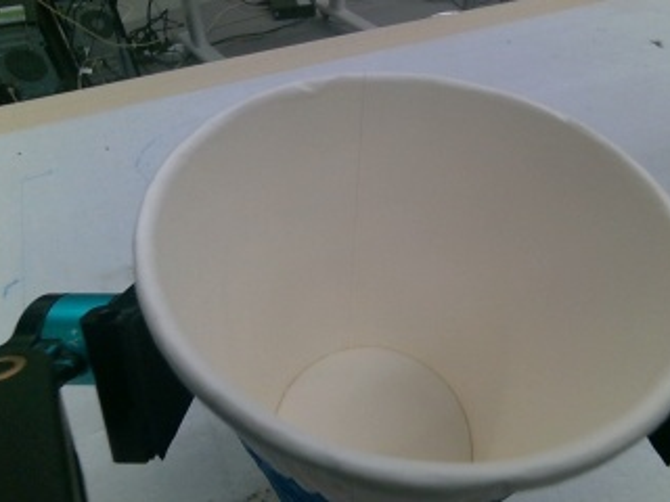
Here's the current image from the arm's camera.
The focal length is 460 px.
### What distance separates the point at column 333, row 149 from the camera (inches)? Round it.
It's about 4 in away.

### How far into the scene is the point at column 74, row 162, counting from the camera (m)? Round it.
0.23 m, roughly.

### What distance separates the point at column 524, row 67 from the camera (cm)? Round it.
It's about 29 cm away.

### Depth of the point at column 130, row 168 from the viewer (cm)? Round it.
I'd say 23 cm.

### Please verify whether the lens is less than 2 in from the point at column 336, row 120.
No

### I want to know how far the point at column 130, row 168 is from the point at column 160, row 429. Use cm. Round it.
Straight line: 18 cm.

